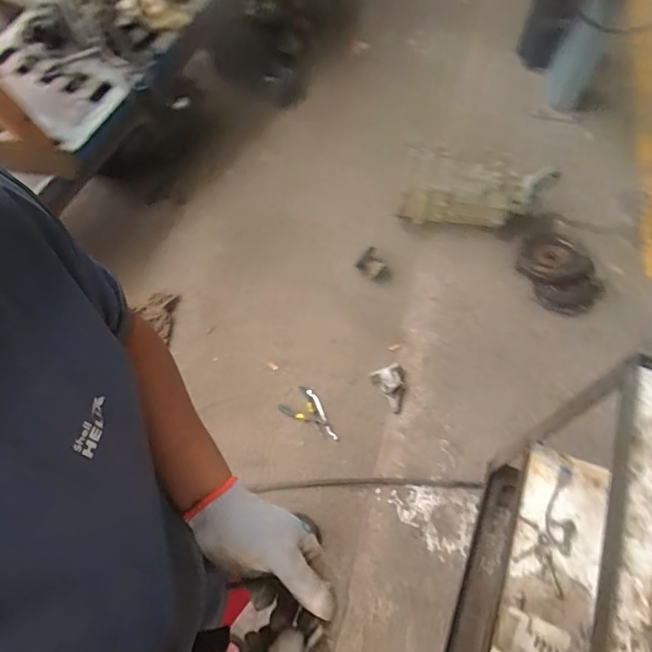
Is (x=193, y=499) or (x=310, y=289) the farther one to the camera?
(x=310, y=289)

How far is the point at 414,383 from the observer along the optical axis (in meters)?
1.561

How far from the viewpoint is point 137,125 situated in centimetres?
192.4

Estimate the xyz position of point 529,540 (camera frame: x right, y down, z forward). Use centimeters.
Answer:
(41.1, 43.3, 96.5)

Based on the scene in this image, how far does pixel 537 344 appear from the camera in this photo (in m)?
1.591

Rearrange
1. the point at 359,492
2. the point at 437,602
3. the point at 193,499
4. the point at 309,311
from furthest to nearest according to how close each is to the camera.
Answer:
the point at 309,311 > the point at 359,492 > the point at 437,602 > the point at 193,499

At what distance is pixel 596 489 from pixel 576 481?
0.044 meters

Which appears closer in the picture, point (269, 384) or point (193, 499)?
point (193, 499)

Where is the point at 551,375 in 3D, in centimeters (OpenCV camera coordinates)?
(72.9, 15.8, 154.2)

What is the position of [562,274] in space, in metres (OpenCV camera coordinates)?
(0.808, -0.176, 1.632)

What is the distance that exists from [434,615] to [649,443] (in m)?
0.856

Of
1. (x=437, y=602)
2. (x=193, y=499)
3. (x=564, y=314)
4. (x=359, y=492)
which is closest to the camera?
(x=193, y=499)

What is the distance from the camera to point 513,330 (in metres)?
1.624

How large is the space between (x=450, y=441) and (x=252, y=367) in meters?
0.702

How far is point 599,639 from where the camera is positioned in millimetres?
544

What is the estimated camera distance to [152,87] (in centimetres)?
182.4

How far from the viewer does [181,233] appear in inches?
77.36

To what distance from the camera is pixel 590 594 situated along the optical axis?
3.030 feet

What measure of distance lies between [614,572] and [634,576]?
22mm

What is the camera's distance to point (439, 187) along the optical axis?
178.7cm

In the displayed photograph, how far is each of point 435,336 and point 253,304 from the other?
2.295 feet

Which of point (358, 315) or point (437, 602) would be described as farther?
point (358, 315)

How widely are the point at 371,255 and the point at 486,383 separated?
623 millimetres
